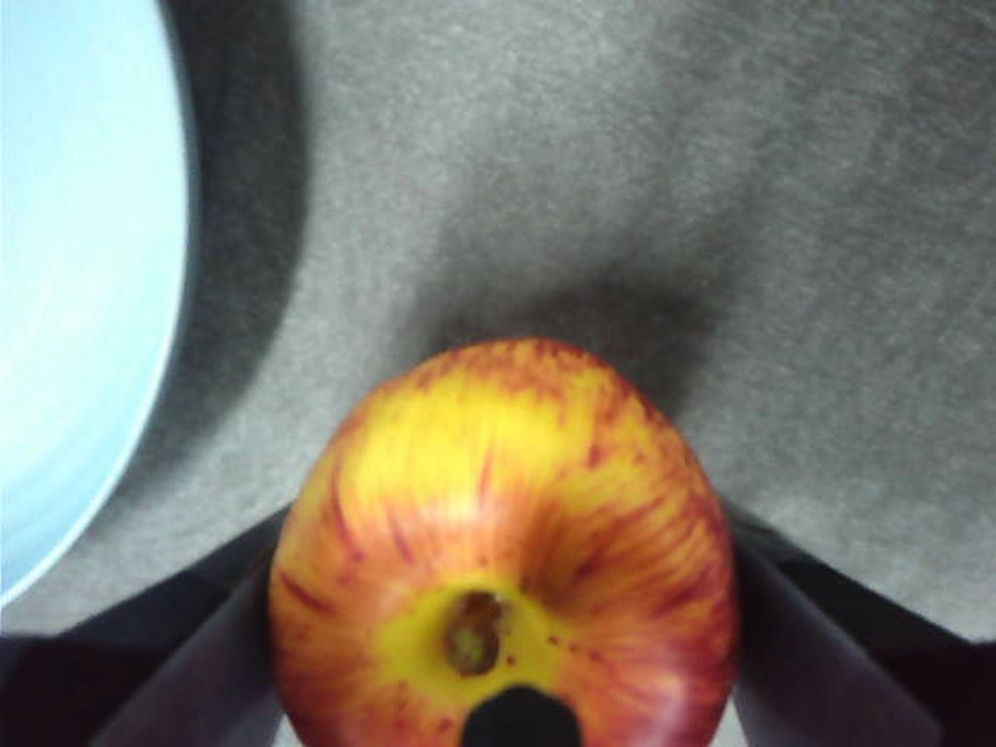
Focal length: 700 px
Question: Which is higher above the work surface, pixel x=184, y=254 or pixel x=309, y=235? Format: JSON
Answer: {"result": "pixel x=184, y=254"}

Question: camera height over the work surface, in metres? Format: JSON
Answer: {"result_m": 0.143}

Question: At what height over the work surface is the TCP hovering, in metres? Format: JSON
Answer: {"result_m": 0.016}

